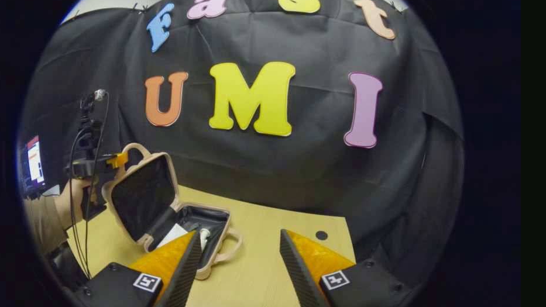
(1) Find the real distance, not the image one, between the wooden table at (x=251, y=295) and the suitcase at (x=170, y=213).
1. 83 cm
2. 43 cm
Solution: 2
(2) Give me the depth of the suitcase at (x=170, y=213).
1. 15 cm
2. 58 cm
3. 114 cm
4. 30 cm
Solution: 2
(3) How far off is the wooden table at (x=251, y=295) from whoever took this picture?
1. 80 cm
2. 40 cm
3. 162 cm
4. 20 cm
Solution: 2
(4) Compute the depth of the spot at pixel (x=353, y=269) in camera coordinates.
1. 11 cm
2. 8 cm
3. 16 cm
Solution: 2
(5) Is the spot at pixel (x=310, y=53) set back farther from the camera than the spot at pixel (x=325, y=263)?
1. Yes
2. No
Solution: 1
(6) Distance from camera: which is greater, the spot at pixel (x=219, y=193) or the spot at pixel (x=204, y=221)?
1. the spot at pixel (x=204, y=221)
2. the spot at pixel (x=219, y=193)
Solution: 2
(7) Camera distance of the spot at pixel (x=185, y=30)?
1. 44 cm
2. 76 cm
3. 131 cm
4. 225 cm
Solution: 2
